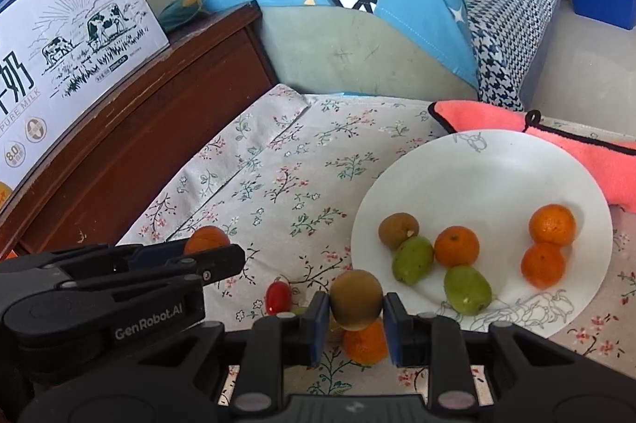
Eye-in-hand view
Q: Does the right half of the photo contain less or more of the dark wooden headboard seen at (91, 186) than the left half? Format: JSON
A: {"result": "less"}
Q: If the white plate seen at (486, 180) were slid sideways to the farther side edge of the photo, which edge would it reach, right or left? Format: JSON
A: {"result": "left"}
